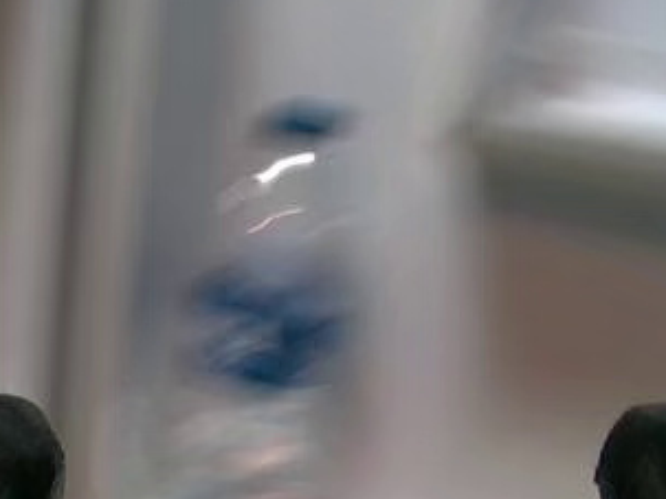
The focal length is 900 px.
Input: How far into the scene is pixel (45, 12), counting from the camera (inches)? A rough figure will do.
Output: Roughly 17 inches
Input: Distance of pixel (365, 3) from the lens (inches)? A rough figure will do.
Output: Roughly 15 inches
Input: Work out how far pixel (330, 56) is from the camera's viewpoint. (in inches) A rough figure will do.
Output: Roughly 16 inches
